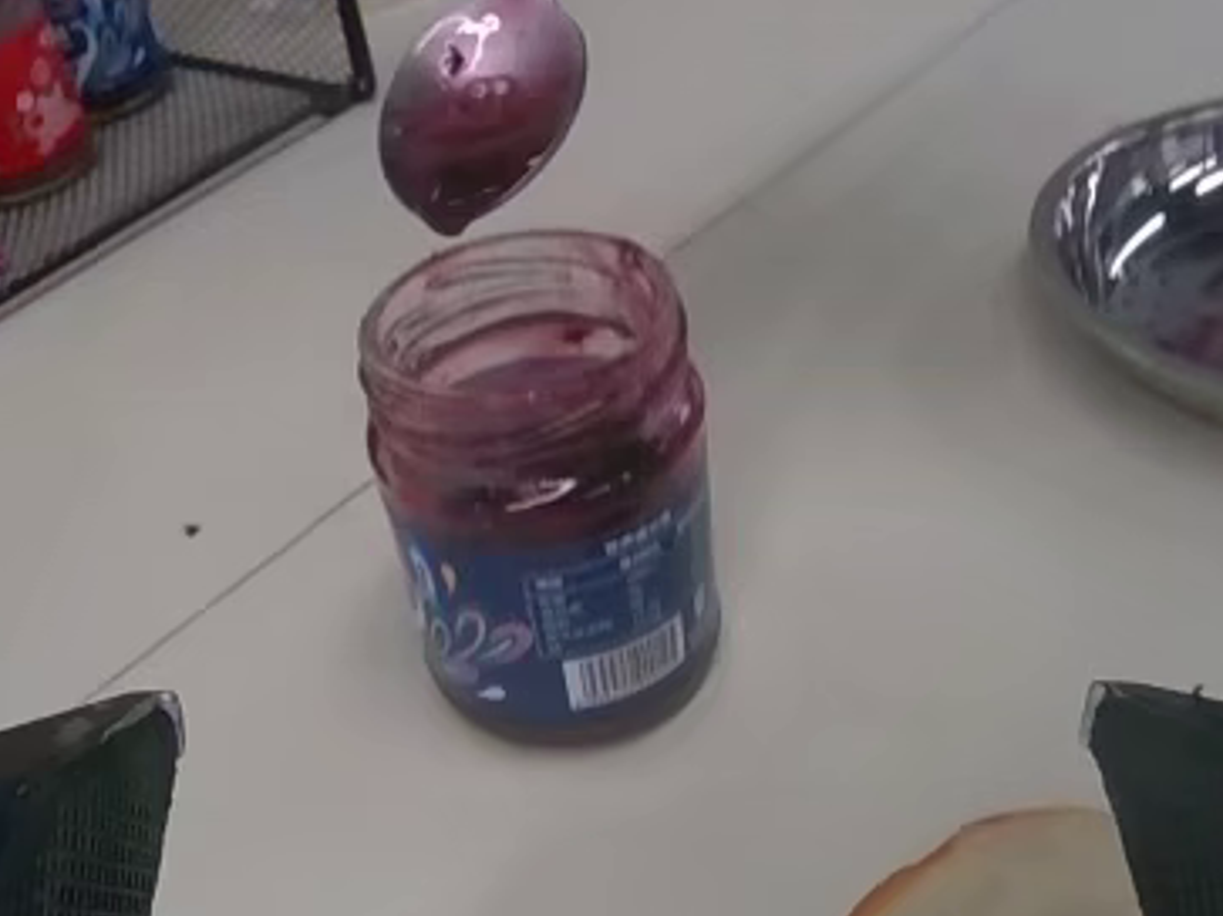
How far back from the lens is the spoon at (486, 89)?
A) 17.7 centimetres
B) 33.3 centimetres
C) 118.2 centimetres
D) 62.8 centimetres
A
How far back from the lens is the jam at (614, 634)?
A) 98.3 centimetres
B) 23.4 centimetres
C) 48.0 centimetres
B
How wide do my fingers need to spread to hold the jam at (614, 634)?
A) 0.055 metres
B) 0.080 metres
A
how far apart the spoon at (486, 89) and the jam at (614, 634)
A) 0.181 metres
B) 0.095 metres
B
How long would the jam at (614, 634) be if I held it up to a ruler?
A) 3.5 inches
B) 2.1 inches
A
